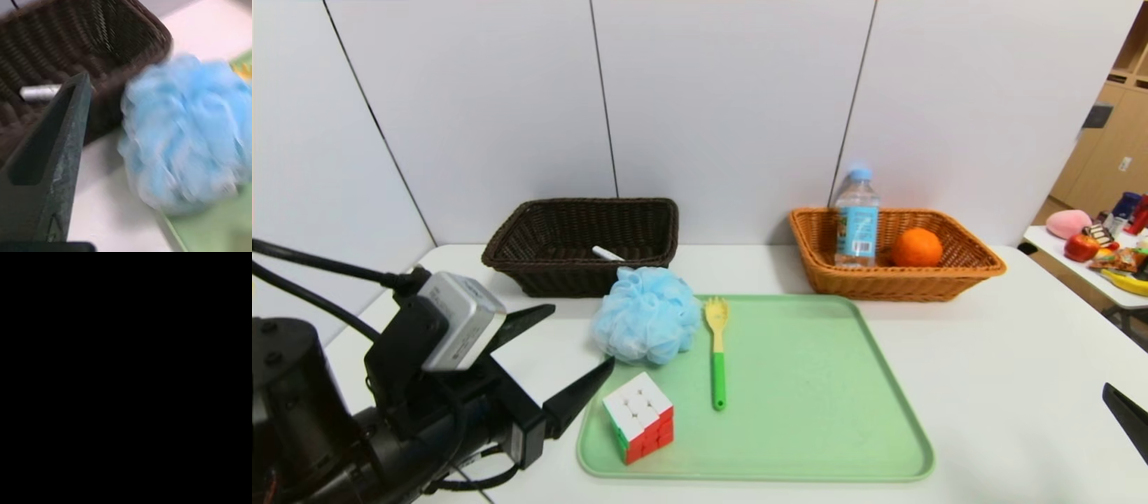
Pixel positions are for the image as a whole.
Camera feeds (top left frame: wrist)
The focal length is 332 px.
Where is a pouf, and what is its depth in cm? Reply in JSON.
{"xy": [194, 133], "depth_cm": 23.8}
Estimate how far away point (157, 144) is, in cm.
24.0
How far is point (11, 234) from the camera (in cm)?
6.5
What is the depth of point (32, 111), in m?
0.413
